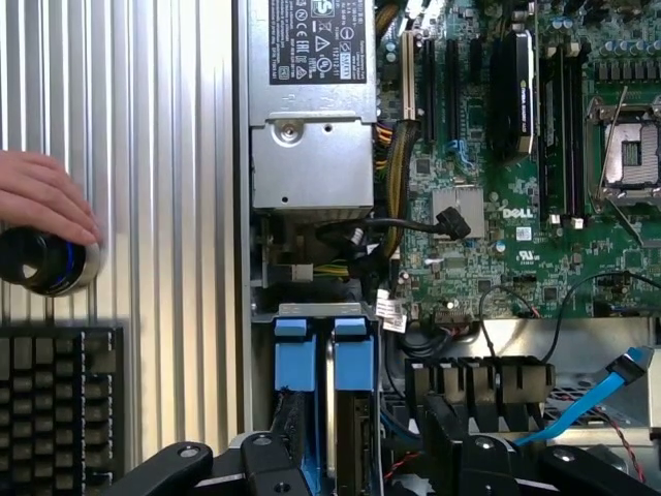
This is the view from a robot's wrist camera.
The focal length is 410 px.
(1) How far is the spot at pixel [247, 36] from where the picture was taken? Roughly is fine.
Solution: The camera is 21 centimeters from the spot at pixel [247, 36].
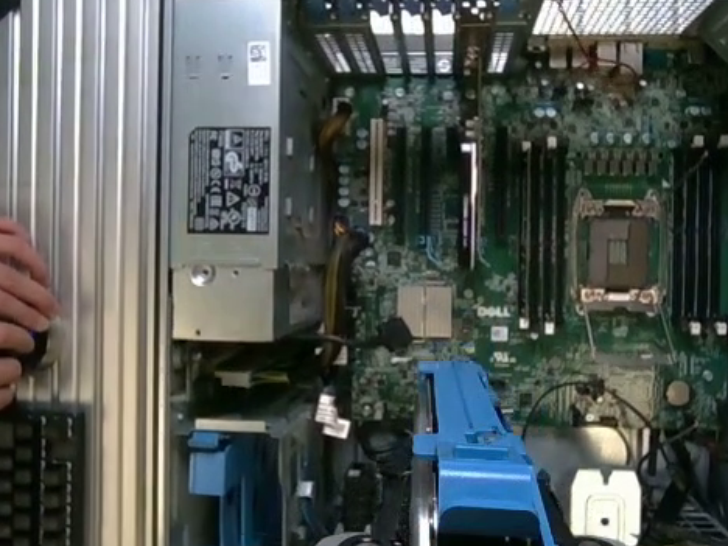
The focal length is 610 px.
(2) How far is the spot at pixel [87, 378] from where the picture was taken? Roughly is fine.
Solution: The camera is 57 centimeters from the spot at pixel [87, 378].
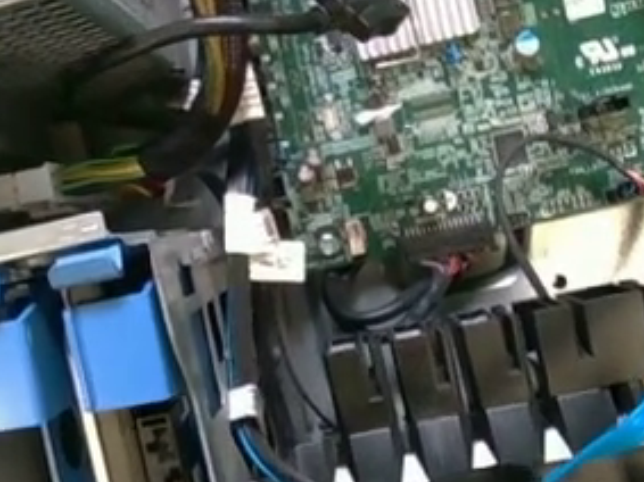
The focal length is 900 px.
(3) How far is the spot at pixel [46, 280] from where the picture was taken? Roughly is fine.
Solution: The camera is 22 centimeters from the spot at pixel [46, 280].
